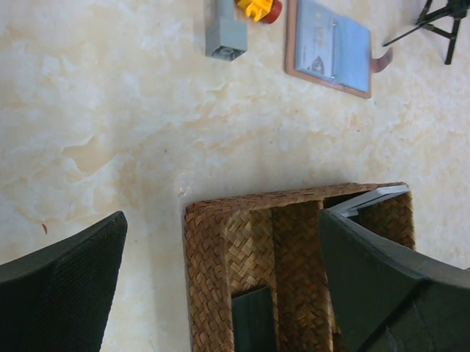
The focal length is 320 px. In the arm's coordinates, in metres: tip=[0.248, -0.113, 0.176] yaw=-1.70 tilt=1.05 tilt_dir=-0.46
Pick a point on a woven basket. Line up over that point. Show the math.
Woven basket: pixel (250, 232)
Spot straight below the gripper: (136, 210)
Offset right in the image: about 0.127 m
Offset up in the image: about -0.025 m
Image right, in the arm's axes = (cos(yaw), sin(yaw)) = (cos(-1.70), sin(-1.70)) = (-0.129, -0.992)
Image up, in the arm's axes = (-sin(yaw), cos(yaw)) = (0.992, -0.129)
Move = offset right * image right + offset up * image up = 0.127 * (-0.129, -0.992) + (-0.025) * (0.992, -0.129) = (-0.041, -0.123) m
Target = tip + move = (0.248, -0.113) + (-0.041, -0.123) = (0.207, -0.236) m
Length of the move = sqrt((-0.041)^2 + (-0.123)^2) = 0.130 m
Already lined up (within 0.02 m)? 0.130 >= 0.02, so no
